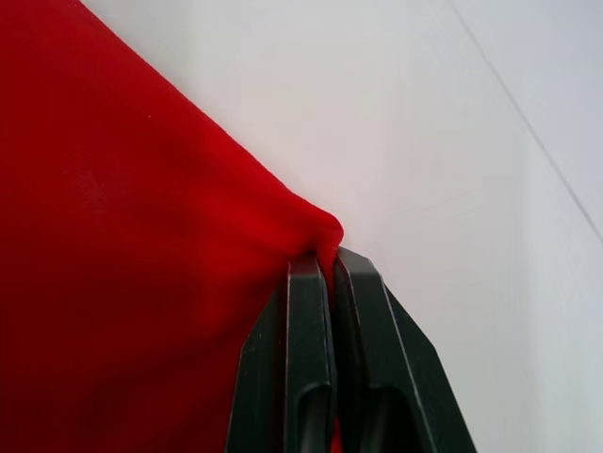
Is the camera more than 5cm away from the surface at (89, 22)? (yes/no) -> yes
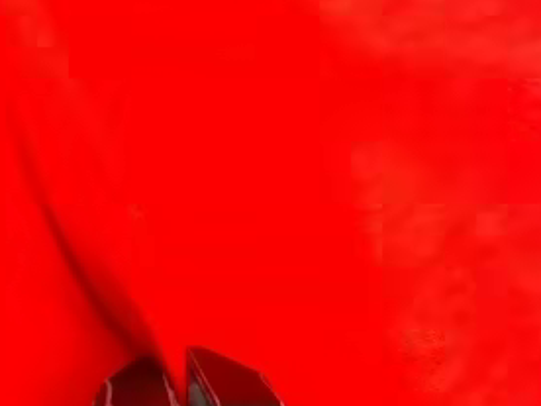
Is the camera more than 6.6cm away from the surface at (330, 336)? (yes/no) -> yes
